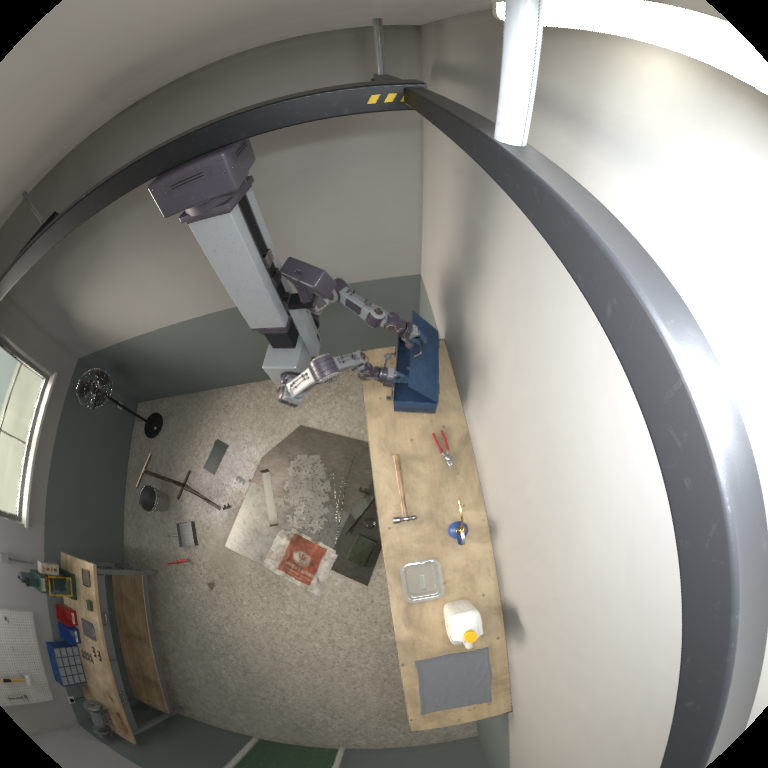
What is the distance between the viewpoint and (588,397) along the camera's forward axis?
1.547ft

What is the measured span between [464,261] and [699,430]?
3.636ft

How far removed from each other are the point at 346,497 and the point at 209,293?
75.98 inches

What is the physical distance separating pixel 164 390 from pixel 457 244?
337.6 centimetres

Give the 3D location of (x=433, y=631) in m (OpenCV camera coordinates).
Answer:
(0.209, 1.043, 0.961)

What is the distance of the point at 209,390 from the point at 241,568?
1.908m

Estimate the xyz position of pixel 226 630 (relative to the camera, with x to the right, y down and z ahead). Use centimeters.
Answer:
(-142.2, 222.5, 181.4)

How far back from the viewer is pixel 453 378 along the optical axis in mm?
1510

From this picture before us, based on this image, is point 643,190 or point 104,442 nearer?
point 643,190

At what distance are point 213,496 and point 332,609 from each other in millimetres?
1506

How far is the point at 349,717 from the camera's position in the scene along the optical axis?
4.635 ft

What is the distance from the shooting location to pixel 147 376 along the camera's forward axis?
2545mm

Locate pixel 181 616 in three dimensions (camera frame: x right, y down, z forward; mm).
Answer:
(-1968, 2260, 1835)

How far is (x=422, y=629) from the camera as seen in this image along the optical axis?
0.969m

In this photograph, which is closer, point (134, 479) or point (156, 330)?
point (156, 330)

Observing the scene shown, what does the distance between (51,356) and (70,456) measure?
997 millimetres

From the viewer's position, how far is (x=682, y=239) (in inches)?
7.87

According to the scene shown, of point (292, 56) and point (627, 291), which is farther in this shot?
point (292, 56)

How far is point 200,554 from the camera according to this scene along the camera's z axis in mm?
2160

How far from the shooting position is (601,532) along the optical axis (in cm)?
42.4

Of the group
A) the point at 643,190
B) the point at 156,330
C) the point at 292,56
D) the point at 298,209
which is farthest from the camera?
the point at 156,330

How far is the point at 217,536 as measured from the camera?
224.9 cm

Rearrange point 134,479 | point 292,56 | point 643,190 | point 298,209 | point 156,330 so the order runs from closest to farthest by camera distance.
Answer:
1. point 643,190
2. point 292,56
3. point 298,209
4. point 156,330
5. point 134,479
